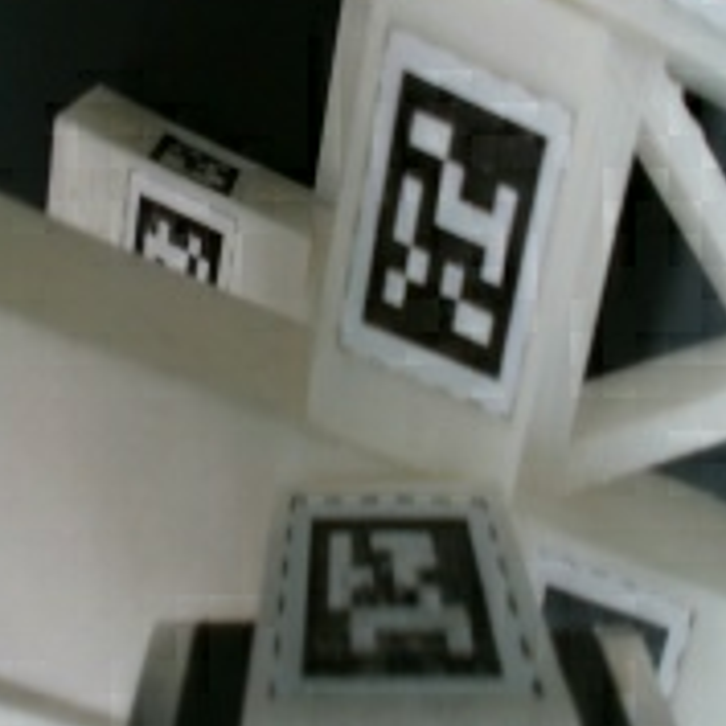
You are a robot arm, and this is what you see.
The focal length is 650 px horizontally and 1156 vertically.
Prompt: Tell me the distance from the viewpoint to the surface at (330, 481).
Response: I'd say 9.2 centimetres.

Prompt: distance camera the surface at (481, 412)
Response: The surface at (481, 412) sits about 9.2 centimetres away.

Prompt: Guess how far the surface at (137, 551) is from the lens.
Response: I'd estimate 9.1 centimetres.

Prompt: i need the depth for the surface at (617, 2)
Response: 8.3 centimetres or so.

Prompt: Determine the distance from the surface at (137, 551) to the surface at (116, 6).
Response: 11.4 centimetres

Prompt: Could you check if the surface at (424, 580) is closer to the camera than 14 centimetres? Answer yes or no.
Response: Yes

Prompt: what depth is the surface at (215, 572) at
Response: The surface at (215, 572) sits about 9.2 centimetres away.

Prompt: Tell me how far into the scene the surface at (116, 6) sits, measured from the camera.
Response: That's 17.4 centimetres.

